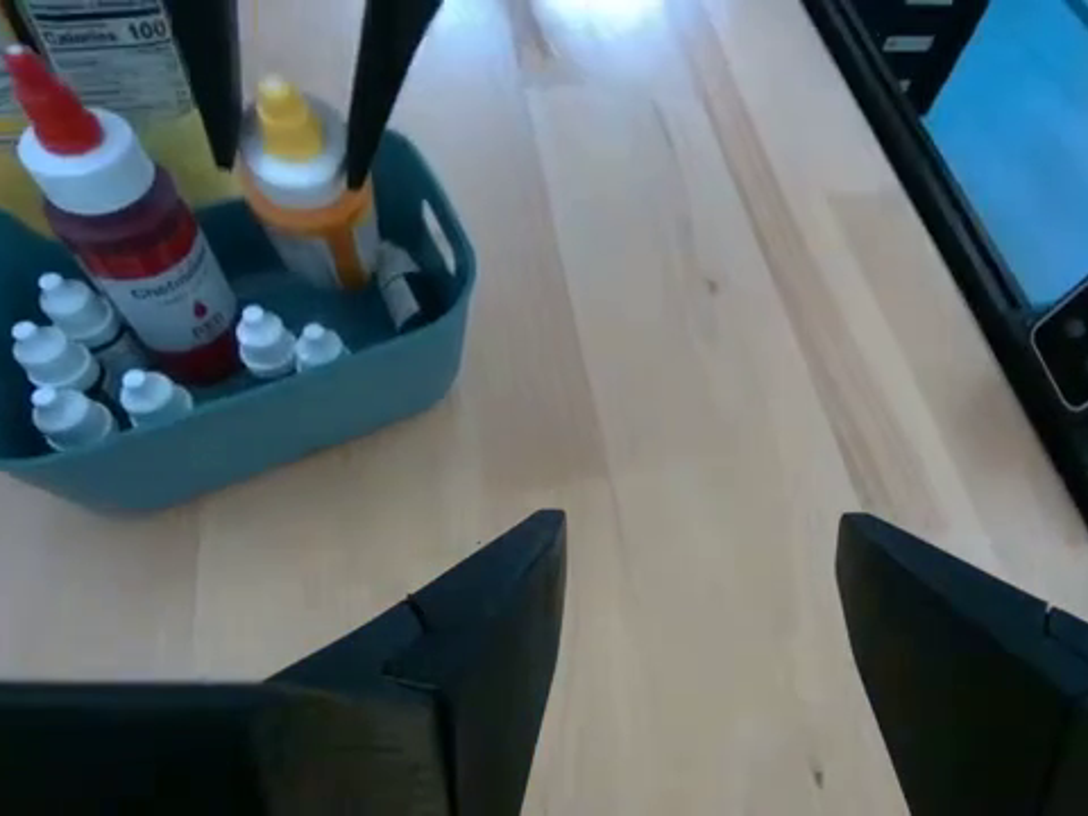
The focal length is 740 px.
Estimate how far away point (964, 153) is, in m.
1.775
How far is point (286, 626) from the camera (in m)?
0.233
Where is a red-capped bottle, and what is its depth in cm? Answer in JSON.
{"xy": [119, 216], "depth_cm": 20.6}
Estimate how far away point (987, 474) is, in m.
0.301
